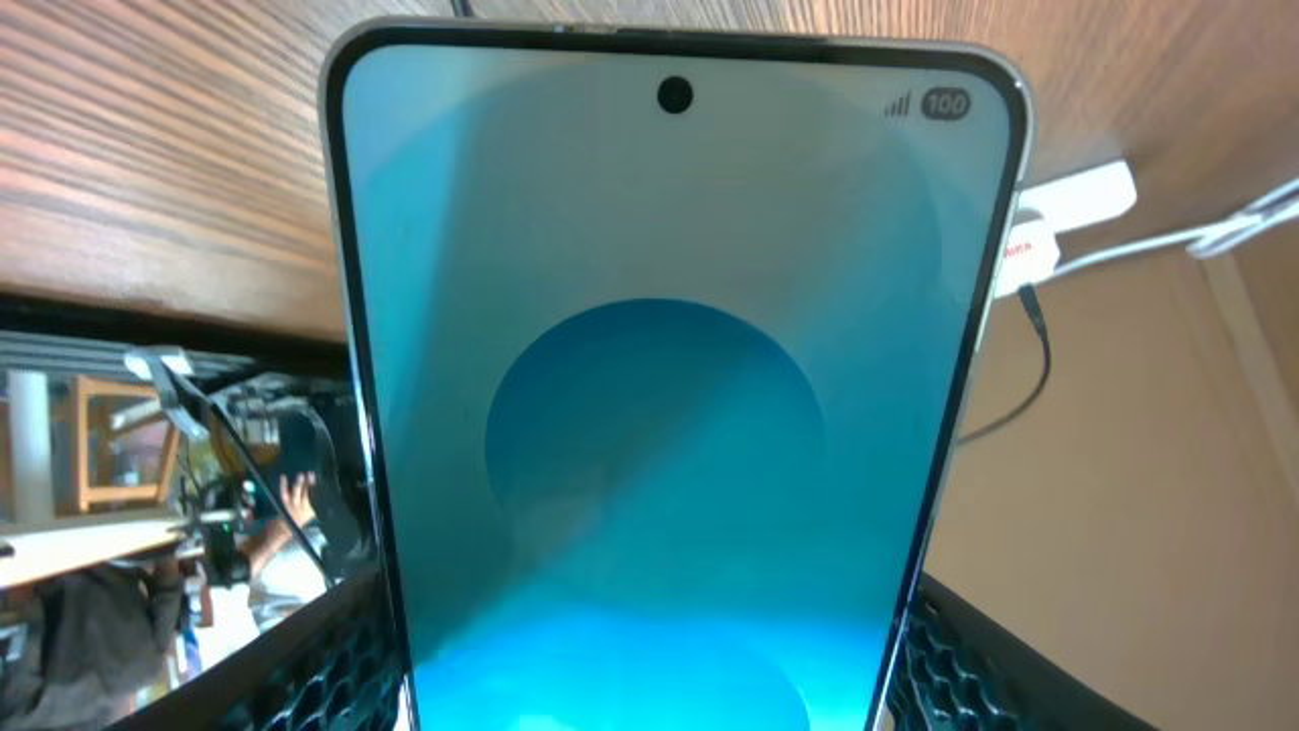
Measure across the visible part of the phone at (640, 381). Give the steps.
True span ≈ 6.9 cm
Opposite edges: (356, 372), (963, 393)
Span in the image = sqrt((963 - 356)^2 + (393 - 372)^2) = 607 px
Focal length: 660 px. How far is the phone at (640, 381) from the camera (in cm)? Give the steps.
Depth = focal length * true span / span in the image = 660 * 6.9 / 607 = 7.5 cm
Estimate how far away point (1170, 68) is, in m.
0.31
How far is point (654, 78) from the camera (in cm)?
6.4
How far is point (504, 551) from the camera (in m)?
0.08
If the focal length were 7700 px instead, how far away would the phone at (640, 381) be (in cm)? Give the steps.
Depth = focal length * true span / span in the image = 7700 * 6.9 / 607 = 87.5 cm
